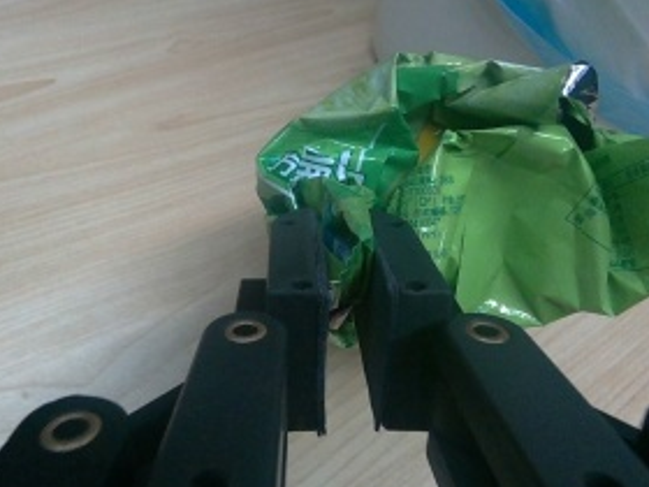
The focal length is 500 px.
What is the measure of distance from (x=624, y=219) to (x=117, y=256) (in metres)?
0.172

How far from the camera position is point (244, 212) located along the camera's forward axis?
0.723 ft

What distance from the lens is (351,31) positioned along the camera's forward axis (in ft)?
1.029

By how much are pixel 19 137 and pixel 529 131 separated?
8.40 inches

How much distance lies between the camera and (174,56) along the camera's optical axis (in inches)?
10.68

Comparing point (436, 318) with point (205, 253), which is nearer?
point (436, 318)

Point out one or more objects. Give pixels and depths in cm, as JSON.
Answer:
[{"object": "crumpled green snack wrapper", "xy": [492, 191], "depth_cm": 13.1}]

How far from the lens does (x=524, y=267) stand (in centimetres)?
12.9

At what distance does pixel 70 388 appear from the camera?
6.51 inches

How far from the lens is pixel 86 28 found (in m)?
0.272

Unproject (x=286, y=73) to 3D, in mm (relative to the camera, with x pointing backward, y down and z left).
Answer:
(-279, -95, 22)

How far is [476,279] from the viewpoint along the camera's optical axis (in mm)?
127

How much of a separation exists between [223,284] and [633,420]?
16.4 centimetres

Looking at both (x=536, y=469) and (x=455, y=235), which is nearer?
(x=536, y=469)

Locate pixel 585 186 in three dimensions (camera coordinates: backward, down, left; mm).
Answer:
(-121, -13, -61)

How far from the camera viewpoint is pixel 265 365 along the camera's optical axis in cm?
6.4

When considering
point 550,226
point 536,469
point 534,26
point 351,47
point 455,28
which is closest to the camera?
point 536,469

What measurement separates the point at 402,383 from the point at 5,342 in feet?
0.503
